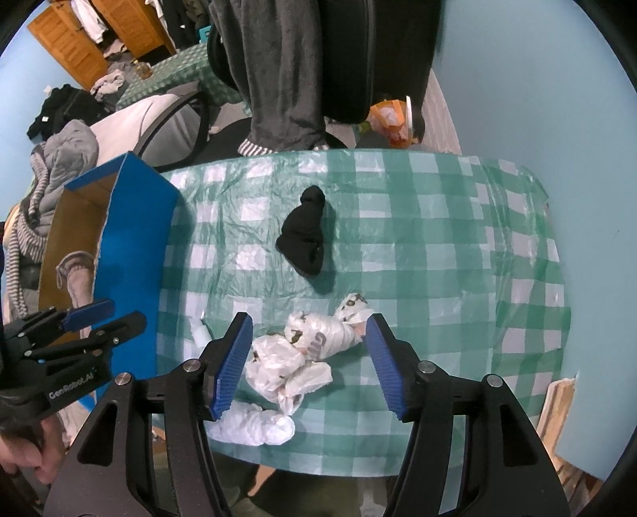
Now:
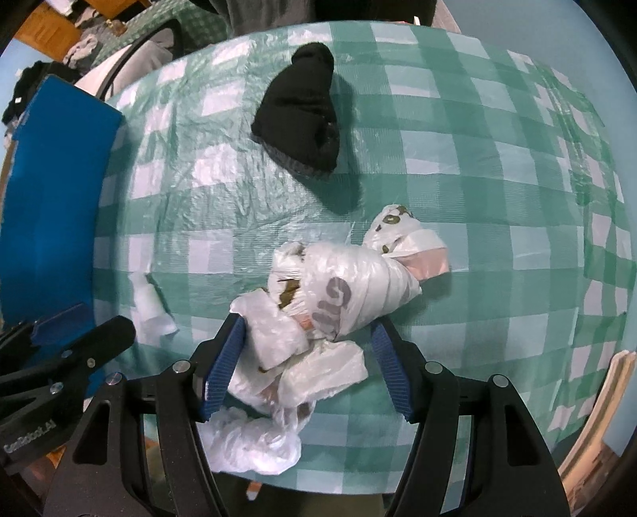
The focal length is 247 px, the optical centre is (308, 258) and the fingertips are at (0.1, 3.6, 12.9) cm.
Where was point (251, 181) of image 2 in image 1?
[274, 271]
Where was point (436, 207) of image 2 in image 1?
[378, 290]
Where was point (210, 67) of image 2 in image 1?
[245, 179]
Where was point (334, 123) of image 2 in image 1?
[321, 244]
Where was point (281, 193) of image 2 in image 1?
[291, 280]
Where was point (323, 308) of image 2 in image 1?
[313, 345]
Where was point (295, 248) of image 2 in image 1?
[300, 315]
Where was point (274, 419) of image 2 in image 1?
[279, 405]
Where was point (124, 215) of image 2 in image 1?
[185, 278]
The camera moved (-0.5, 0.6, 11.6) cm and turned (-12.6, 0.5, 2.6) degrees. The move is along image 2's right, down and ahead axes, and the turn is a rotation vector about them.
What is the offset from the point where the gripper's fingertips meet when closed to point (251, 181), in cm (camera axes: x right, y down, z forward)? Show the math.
Match in image 1: (274, 271)
Lens distortion: too large to triangulate
Depth by eye ≈ 14.3 cm
Right of the camera ≈ -3.5 cm
Down from the camera ≈ -4.7 cm
From the fingertips = (right, down, depth) - fingertips = (-3.5, -4.7, 14.3) - (0.1, 3.6, 12.9) = (-3.6, -8.3, 1.4) cm
Between the fingers? no
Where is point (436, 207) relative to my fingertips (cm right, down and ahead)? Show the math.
Match in image 1: (378, 290)
Lens distortion: too large to triangulate
Depth by eye ≈ 12.4 cm
Right of the camera ≈ 7.3 cm
Down from the camera ≈ -2.9 cm
From the fingertips = (right, down, depth) - fingertips = (7.3, -2.9, 12.4) - (0.1, 3.6, 12.9) = (7.2, -6.5, -0.5) cm
Between the fingers? no
